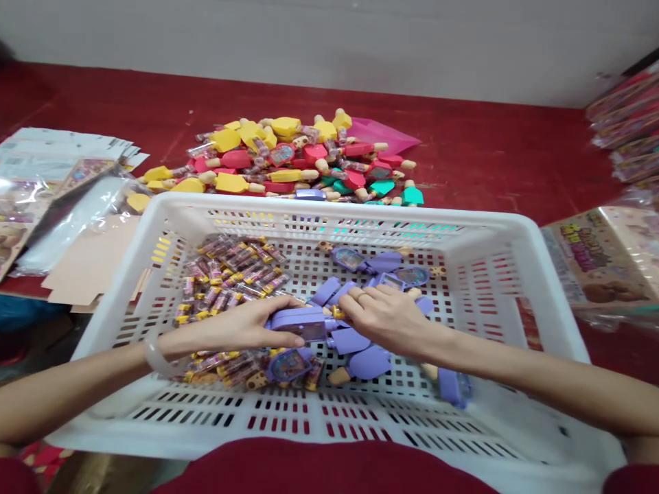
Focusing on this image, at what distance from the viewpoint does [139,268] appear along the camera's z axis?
0.283 m

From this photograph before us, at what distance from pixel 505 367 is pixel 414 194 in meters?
0.532

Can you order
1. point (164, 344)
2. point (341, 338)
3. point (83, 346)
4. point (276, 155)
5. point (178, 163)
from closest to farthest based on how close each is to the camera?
point (164, 344), point (83, 346), point (341, 338), point (276, 155), point (178, 163)

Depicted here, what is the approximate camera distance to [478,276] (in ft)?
1.509

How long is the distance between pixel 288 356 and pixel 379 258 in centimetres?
30.8

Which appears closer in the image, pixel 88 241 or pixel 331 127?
pixel 88 241

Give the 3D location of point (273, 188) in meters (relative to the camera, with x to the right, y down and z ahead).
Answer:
(-0.141, -0.192, 0.519)

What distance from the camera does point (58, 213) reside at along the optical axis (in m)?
0.429

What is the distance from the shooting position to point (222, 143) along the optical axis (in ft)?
1.592

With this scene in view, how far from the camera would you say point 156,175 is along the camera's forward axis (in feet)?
1.627

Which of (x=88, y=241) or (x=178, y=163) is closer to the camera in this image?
(x=88, y=241)

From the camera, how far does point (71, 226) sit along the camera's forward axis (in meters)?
0.421

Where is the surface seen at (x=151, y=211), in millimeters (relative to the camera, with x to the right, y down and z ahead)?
(-269, -71, 287)

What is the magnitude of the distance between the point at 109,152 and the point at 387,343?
34.53 inches

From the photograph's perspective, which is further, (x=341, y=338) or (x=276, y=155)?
(x=276, y=155)

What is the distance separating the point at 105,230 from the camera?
0.430 meters

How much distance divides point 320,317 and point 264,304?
69 millimetres

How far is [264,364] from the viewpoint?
1.231 ft

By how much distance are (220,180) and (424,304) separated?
1.855ft

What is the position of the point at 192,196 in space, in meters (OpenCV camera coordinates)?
(-0.226, -0.110, 0.325)

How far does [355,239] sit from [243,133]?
40.3cm

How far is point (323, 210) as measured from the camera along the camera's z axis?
35.5 centimetres

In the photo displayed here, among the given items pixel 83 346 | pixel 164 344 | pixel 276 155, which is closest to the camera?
pixel 164 344
